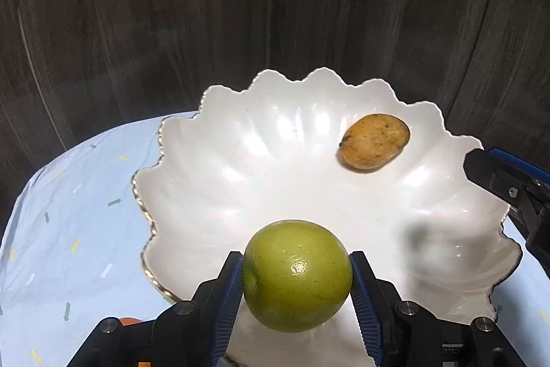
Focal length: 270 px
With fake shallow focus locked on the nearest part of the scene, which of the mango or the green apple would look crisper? the green apple
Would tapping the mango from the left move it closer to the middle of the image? no
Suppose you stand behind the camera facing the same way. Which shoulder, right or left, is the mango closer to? right
